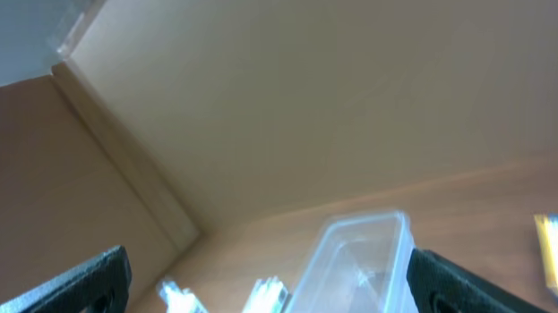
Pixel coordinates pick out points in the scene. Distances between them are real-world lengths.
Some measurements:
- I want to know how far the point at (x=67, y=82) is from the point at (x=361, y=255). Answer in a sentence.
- The vector from the point at (x=67, y=82) to the point at (x=361, y=255) has a length of 99.2cm.
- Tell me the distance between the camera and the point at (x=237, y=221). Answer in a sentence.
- Judging by eye, the point at (x=237, y=221) is 97.6cm from the camera.
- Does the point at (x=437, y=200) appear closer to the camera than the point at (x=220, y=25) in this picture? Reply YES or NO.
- YES
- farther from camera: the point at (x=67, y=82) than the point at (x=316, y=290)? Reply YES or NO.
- YES
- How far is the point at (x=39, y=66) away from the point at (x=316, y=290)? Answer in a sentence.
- The straight-line distance between the point at (x=39, y=66) and the point at (x=316, y=290) is 111.6cm.
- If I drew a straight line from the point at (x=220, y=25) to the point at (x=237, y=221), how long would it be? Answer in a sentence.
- Between the point at (x=220, y=25) and the point at (x=237, y=221), the distance is 61.1cm.
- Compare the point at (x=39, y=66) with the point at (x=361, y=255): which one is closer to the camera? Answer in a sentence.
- Between the point at (x=361, y=255) and the point at (x=39, y=66), the nearer to the camera turns out to be the point at (x=361, y=255).
